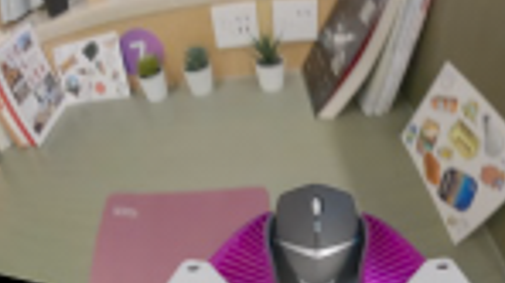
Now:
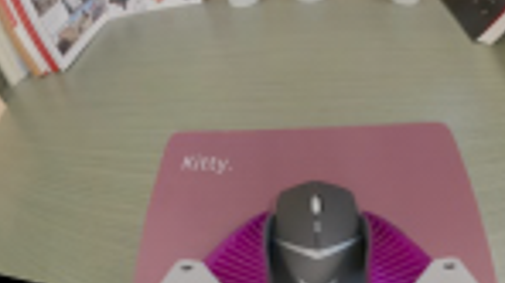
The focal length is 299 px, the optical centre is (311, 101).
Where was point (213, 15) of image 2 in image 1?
[138, 105]
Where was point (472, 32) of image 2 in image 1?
[316, 110]
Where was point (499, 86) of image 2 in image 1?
[323, 154]
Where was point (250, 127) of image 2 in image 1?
[149, 191]
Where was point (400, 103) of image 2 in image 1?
[239, 174]
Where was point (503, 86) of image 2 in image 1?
[326, 154]
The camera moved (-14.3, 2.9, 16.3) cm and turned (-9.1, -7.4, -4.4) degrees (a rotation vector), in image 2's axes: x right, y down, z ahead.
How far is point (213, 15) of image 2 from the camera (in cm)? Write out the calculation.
Match in image 1: (138, 105)
Lens distortion: too large to triangulate
Depth by eye ≈ 43.0 cm
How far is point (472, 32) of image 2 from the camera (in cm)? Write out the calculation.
Match in image 1: (316, 110)
Lens distortion: too large to triangulate
Depth by eye ≈ 36.1 cm
